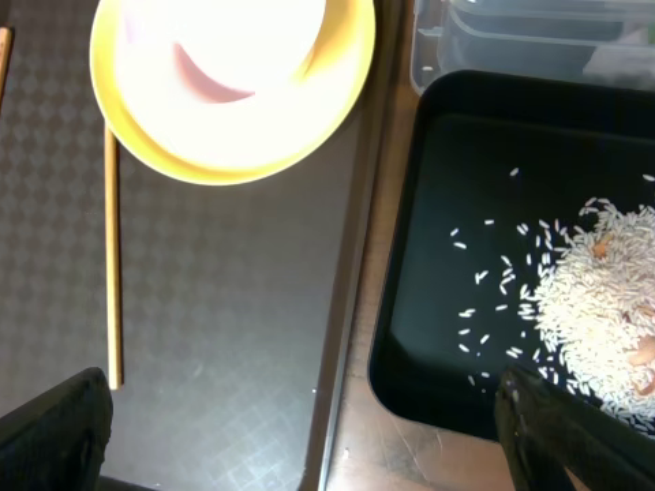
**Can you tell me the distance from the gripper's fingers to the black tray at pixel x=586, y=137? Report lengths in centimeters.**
25.5cm

